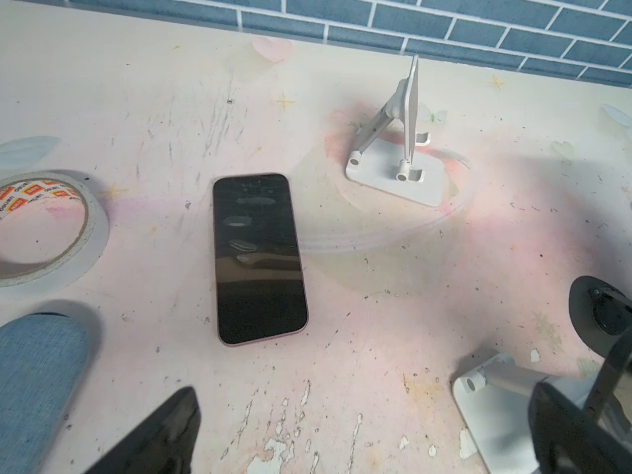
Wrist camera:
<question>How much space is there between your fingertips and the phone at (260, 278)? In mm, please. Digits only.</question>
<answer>214</answer>
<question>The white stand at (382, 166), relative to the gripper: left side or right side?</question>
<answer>right</answer>
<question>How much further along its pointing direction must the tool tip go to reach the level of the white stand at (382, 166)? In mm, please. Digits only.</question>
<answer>296</answer>
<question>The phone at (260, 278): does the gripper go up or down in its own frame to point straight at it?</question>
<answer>down</answer>
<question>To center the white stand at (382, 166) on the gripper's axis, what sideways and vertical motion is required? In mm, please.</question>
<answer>right: 28 / down: 46</answer>
